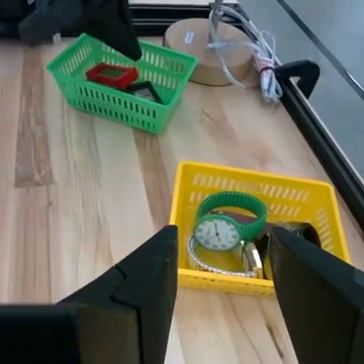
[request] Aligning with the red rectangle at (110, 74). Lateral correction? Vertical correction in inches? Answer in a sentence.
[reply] Shift 4.7 in left and 1.6 in up.
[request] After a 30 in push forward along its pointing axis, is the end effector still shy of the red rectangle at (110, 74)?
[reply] no
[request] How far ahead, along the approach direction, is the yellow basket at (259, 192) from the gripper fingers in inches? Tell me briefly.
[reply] 8.4 in from the fingertips.
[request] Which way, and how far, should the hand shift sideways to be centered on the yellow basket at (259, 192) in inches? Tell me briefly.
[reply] Maybe 2.2 in right.
